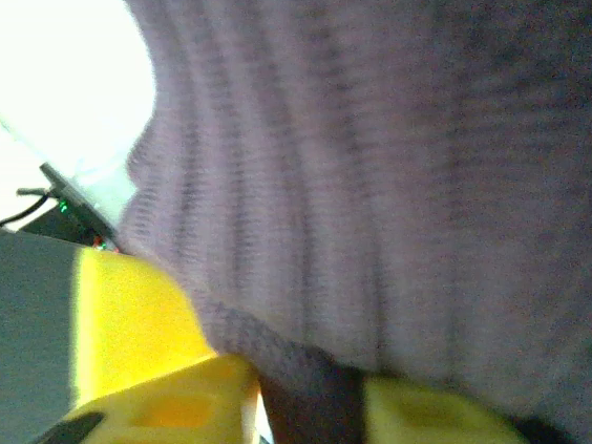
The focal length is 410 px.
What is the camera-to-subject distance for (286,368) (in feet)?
0.24

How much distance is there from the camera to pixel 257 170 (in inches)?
2.49

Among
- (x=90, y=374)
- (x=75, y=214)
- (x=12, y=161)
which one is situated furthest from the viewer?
(x=12, y=161)

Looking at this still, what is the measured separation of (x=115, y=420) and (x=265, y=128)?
49 mm

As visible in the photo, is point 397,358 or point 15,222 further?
point 15,222

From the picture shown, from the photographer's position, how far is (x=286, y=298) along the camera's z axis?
6.6 centimetres

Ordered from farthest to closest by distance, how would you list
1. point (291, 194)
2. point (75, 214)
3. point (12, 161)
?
point (12, 161) → point (75, 214) → point (291, 194)

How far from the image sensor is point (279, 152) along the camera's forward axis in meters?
0.06

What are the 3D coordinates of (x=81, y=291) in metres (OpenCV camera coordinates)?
(-0.046, 0.015, 0.088)

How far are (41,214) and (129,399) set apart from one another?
45.0 centimetres

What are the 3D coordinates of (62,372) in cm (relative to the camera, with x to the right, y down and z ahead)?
(-5.3, 3.4, 9.3)

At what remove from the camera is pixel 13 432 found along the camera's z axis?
0.307 feet

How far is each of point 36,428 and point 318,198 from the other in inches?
3.38

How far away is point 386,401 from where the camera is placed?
0.07m

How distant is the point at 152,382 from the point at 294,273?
3.4cm

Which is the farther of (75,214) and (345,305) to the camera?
(75,214)

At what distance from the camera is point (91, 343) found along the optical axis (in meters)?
0.09

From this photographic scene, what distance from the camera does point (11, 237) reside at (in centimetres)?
10.4

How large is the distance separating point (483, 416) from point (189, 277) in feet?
0.18

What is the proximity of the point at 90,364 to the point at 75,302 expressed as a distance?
17mm

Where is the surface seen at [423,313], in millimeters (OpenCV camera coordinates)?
(19, 13, 60)

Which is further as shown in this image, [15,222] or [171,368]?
[15,222]

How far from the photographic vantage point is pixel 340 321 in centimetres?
6.5
